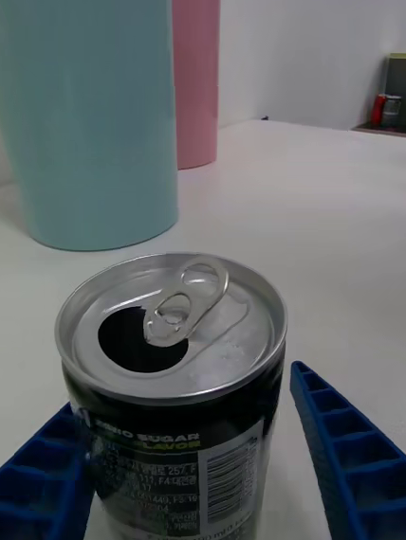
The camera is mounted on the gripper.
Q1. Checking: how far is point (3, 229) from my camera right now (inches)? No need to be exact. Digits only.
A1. 15

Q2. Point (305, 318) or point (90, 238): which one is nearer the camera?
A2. point (305, 318)

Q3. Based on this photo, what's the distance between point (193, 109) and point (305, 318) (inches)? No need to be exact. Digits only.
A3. 14

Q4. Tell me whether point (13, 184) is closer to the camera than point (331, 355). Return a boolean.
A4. false

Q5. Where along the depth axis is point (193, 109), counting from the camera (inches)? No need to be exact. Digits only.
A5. 20

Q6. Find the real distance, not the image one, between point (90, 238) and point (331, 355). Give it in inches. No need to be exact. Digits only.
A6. 9

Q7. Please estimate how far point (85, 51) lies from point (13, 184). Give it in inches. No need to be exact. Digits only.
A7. 12

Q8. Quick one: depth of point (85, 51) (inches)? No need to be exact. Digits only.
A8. 10

